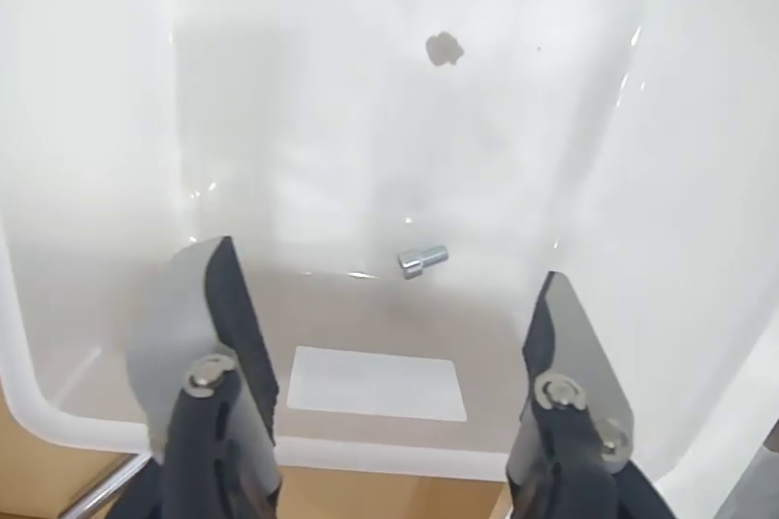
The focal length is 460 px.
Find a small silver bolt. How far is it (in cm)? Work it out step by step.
Pixel: (424, 261)
Edges: (400, 268), (447, 250)
Apparent span = √((447 - 400)² + (268 - 250)²) = 50 px
True span ≈ 2.3 cm
Distance from the camera = focal length × true span / apparent span = 460 × 2.3 / 50 = 21.2 cm
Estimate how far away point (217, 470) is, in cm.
7.6
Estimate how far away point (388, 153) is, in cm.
18.9
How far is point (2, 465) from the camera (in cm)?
25.7
